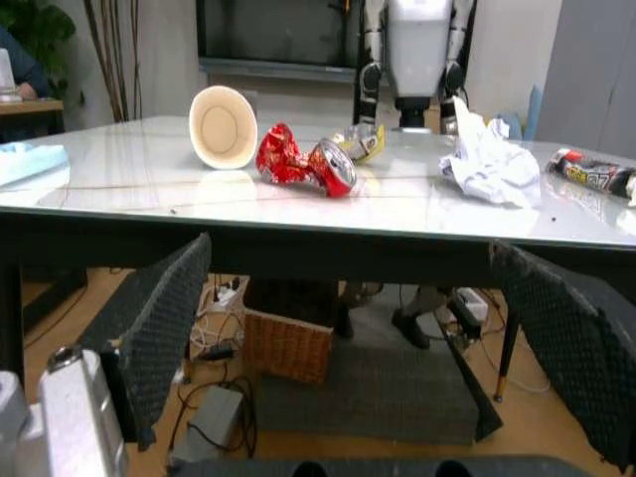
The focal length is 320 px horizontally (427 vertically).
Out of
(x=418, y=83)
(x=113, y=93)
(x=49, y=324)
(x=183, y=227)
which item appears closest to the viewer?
(x=183, y=227)

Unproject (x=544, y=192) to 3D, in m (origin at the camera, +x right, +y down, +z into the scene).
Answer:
(0.321, -0.049, 0.450)

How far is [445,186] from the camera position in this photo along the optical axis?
17.45 inches

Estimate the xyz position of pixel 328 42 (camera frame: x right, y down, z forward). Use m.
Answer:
(0.091, -1.086, 2.358)

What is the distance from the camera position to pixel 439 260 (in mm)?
309

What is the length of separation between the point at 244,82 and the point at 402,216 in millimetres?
2424

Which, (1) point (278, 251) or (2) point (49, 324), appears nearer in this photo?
(1) point (278, 251)

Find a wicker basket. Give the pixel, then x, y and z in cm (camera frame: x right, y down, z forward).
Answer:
(288, 344), at (-9.3, 26.9, 109.6)

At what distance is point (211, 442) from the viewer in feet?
3.31

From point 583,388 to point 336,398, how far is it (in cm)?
107.5

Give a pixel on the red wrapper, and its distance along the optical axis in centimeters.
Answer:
[302,160], 39.1 centimeters

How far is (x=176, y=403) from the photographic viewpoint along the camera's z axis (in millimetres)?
1175

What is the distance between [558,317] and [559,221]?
1.051 feet

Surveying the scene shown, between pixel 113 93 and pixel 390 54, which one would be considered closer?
pixel 390 54

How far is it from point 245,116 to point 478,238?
1.055 ft

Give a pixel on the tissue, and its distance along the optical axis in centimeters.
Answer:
(489, 158), 43.5 centimeters

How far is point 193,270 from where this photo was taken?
10.4cm

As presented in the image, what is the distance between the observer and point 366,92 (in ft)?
3.77

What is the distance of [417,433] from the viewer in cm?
111.0

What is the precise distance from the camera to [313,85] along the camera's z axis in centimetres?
252.2
